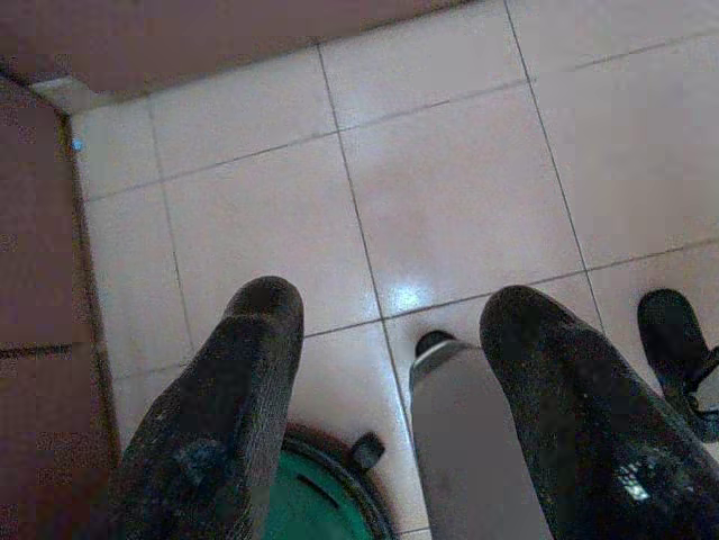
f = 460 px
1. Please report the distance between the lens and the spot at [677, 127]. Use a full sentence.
The z-distance from the camera to the spot at [677, 127] is 631 millimeters.
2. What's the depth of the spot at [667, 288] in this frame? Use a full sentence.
From the look of it, the spot at [667, 288] is 613 millimeters from the camera.
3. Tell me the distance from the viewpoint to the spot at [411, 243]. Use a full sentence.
From where the picture was taken, the spot at [411, 243] is about 659 millimeters away.
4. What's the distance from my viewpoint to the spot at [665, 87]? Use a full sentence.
Measured from the camera, the spot at [665, 87] is 638 millimeters away.
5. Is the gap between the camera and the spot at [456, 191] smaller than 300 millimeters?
Nope.
